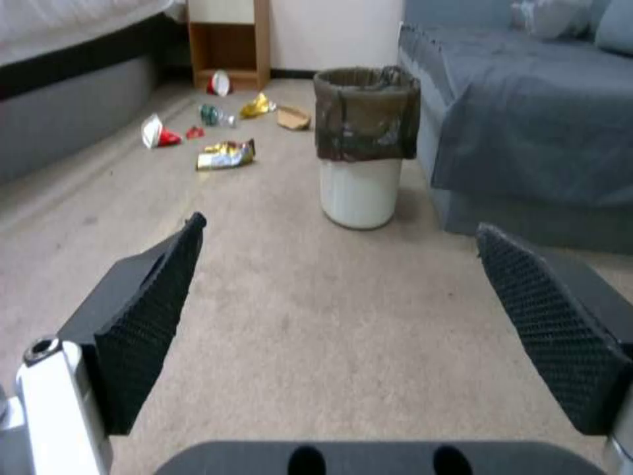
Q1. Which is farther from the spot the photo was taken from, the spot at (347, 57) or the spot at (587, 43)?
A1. the spot at (347, 57)

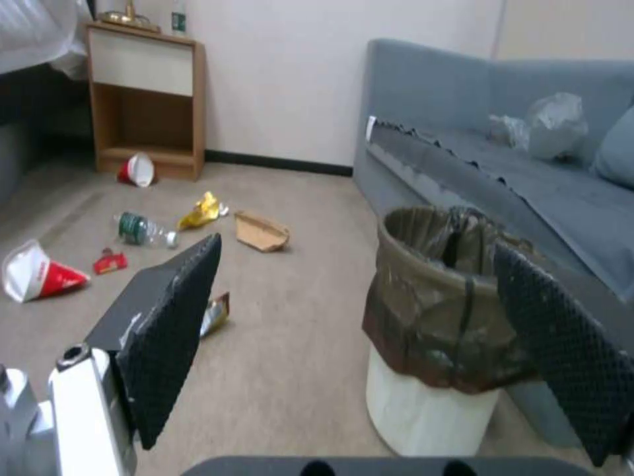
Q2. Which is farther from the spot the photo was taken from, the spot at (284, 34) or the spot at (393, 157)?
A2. the spot at (284, 34)

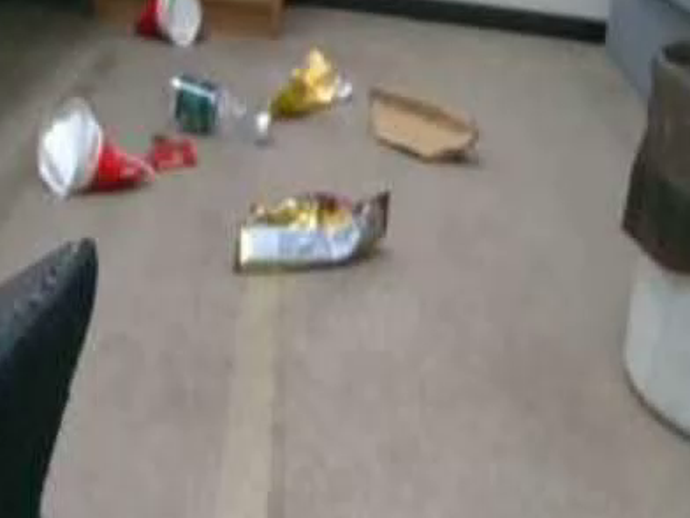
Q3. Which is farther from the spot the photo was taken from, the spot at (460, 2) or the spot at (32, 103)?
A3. the spot at (460, 2)

